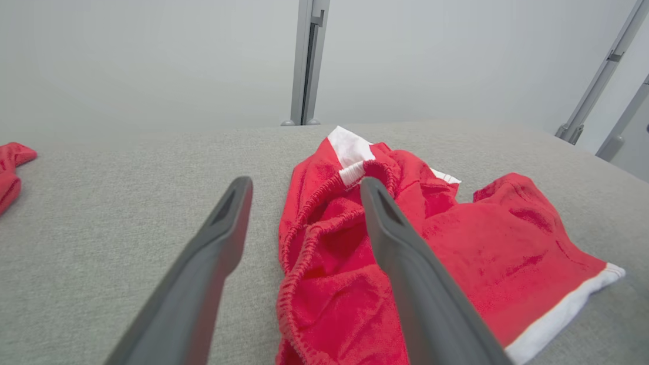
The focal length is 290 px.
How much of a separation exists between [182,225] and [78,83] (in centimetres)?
51.8

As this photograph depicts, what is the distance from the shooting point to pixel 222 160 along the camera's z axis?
322mm

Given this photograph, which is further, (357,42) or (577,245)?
(357,42)

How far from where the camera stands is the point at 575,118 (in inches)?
41.77

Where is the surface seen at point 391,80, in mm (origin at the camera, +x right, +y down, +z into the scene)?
(175, -266, 747)

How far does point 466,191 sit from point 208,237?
31.1 centimetres

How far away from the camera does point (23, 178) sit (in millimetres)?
259

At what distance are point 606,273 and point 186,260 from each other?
0.32 m

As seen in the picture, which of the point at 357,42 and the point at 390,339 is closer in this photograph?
the point at 390,339

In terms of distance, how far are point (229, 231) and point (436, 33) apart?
2.611ft

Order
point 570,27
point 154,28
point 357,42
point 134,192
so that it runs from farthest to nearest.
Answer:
1. point 570,27
2. point 357,42
3. point 154,28
4. point 134,192

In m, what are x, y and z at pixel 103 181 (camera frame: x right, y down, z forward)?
(-0.213, -0.001, 0.269)

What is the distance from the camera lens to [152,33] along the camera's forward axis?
52.0 centimetres

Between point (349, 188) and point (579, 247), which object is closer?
point (349, 188)

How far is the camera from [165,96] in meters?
0.59

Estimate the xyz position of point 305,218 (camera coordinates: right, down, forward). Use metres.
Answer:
(-0.014, 0.025, 0.205)

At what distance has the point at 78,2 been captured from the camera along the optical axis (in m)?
0.45

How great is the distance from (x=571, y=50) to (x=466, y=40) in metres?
0.43

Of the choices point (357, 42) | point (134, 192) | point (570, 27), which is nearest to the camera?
point (134, 192)

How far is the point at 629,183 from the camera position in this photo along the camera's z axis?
41.7cm

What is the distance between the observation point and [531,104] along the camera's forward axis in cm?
97.1

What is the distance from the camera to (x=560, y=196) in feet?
1.15

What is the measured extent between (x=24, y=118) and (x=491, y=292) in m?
0.81
